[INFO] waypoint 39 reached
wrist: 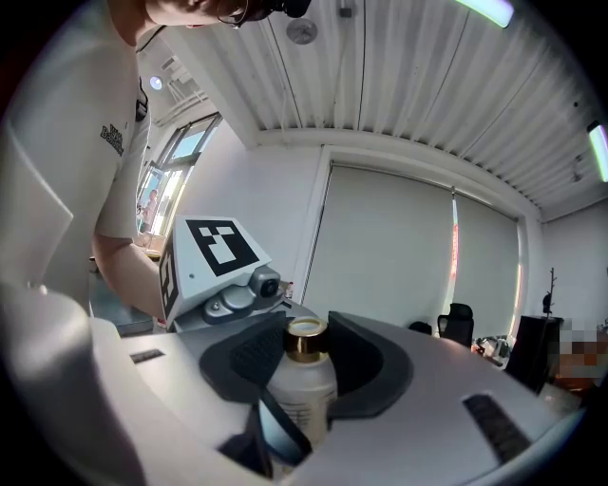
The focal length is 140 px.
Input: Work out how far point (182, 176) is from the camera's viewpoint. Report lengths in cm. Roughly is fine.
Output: about 262 cm
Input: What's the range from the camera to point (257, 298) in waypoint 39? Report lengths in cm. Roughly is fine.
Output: about 12 cm
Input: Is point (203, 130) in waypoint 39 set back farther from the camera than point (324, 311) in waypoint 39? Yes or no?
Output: yes
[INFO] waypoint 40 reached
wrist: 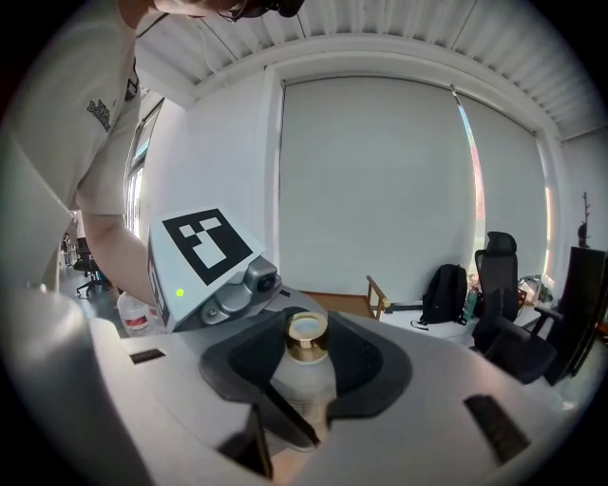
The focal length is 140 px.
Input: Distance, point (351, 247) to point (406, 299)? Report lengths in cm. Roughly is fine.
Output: about 66 cm
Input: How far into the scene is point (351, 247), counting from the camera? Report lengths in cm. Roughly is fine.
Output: about 105 cm
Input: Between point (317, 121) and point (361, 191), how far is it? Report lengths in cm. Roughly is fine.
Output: about 72 cm
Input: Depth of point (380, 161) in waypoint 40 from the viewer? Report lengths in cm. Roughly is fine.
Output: about 94 cm
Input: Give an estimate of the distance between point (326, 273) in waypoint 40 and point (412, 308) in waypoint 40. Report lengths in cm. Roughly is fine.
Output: about 88 cm
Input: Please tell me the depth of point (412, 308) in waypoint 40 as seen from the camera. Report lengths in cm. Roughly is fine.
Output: about 106 cm
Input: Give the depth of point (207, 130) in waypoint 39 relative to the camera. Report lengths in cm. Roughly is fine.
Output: about 276 cm
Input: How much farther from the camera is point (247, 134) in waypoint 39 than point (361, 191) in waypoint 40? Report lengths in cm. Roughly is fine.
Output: 65 cm
